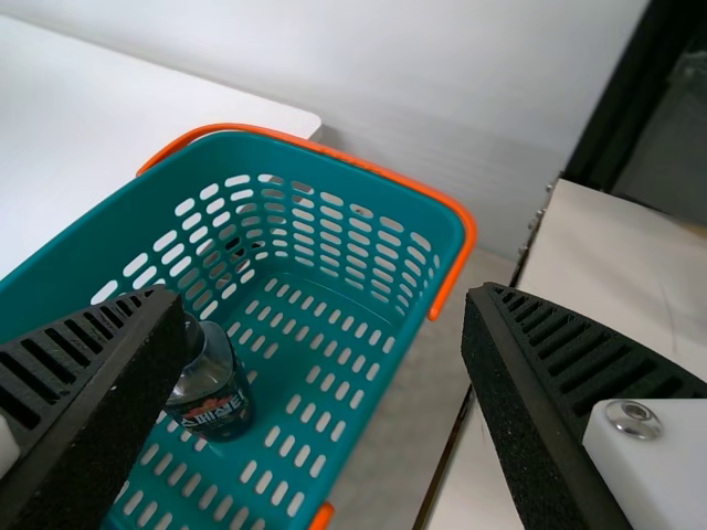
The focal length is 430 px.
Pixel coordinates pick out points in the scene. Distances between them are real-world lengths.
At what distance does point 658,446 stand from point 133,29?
1047mm

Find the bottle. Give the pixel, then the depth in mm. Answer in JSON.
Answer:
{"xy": [213, 388], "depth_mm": 328}

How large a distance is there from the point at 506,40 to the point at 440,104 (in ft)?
0.43

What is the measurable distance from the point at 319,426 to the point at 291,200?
237mm

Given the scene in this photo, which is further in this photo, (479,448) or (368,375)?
(368,375)

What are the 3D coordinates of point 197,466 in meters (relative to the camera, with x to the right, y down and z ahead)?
(-0.149, 0.198, 0.407)

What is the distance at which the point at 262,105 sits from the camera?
2.463 ft

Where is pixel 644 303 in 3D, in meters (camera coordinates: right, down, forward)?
(0.244, 0.038, 0.358)

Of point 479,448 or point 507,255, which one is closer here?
point 479,448

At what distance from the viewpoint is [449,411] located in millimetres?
447

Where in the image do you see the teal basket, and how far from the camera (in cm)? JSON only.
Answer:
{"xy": [331, 189], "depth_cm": 42.9}

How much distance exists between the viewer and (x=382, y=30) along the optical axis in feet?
2.02

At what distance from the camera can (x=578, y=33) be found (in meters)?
0.51

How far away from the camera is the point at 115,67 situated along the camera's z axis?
2.674 ft

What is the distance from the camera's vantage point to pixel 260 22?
0.70 m

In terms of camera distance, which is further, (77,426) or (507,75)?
(507,75)

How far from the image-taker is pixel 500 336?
0.10 metres

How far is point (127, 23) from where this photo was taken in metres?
0.85

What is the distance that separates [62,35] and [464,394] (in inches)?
41.12
